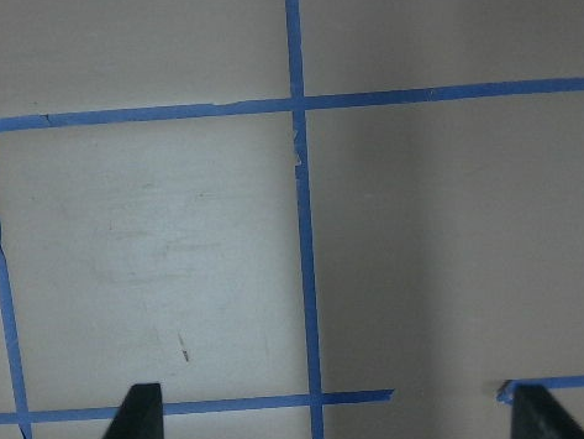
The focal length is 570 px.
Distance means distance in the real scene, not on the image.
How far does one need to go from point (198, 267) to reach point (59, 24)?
0.21 metres

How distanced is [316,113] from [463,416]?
27.7cm

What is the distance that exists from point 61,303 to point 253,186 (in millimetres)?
181

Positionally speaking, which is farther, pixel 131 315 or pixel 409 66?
pixel 131 315

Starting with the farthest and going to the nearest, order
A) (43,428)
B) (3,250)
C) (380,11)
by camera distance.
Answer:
(43,428) → (3,250) → (380,11)

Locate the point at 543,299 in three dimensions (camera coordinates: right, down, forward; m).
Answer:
(0.201, 0.064, 0.463)

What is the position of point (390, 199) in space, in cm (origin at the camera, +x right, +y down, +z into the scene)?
(7.7, -1.6, 44.6)

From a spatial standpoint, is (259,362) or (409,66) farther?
(259,362)

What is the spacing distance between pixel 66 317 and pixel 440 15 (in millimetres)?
373

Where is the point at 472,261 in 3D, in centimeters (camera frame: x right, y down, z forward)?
(14.3, 3.3, 45.6)

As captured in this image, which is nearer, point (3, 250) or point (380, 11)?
point (380, 11)

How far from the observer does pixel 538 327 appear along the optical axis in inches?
18.39

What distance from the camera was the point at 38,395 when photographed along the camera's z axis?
476mm

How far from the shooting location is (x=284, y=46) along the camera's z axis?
0.42 meters

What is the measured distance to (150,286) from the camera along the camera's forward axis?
0.46m

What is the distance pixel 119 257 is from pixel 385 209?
0.699ft

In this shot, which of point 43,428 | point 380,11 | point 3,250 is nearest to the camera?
point 380,11

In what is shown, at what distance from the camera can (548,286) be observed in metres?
0.46

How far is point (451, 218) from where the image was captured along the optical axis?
449 mm

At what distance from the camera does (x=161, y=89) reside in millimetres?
427

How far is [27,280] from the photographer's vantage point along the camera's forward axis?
0.46 m

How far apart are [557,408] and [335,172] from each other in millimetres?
321

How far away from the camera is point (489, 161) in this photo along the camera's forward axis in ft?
1.45
